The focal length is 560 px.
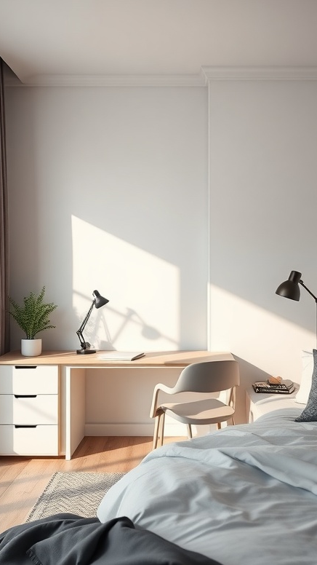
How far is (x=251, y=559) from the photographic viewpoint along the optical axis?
1.34m

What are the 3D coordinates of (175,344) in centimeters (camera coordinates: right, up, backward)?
(13, -47, -429)

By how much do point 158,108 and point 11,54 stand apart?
1114 millimetres

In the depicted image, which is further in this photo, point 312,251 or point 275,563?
point 312,251

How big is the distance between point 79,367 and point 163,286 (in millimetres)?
942

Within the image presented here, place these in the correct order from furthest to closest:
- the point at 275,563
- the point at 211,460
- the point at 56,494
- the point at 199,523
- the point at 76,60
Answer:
the point at 76,60 → the point at 56,494 → the point at 211,460 → the point at 199,523 → the point at 275,563

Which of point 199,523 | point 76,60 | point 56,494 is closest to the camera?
point 199,523

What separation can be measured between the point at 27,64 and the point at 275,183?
1.96m

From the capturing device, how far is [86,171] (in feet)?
14.1

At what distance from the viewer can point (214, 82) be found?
4.13 meters

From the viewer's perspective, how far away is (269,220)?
4.12m

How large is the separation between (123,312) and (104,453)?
1040 millimetres

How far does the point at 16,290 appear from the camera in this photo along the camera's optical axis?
14.2ft

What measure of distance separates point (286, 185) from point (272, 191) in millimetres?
115

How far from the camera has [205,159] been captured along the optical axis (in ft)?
14.1

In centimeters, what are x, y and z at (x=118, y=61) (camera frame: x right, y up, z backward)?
(-28, 154, -394)

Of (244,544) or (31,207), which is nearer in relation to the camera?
(244,544)

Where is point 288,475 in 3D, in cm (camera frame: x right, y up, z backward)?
(42, -62, -181)

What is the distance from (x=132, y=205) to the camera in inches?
169

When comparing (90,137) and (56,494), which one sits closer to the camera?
(56,494)

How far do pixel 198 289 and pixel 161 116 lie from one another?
1.34 metres

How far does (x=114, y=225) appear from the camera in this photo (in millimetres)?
4298

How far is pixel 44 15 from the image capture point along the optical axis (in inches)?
128
